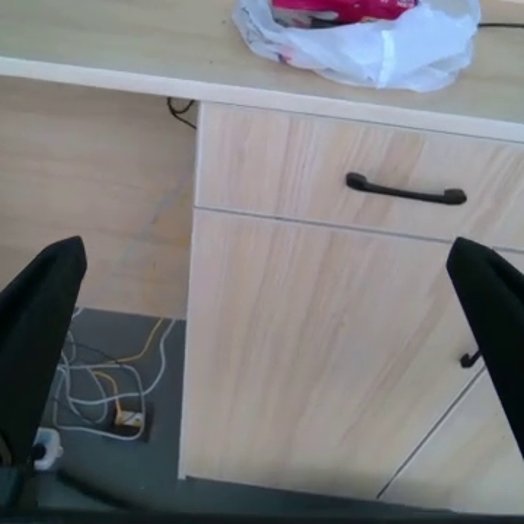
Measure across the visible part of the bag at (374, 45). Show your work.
Physical size: about 22.2 cm
Edge pixels: (249, 45), (472, 45)
Apparent size = 472 - 249 = 223 px
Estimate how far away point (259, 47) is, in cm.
50.8
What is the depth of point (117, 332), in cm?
137.3
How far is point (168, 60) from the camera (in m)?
0.493
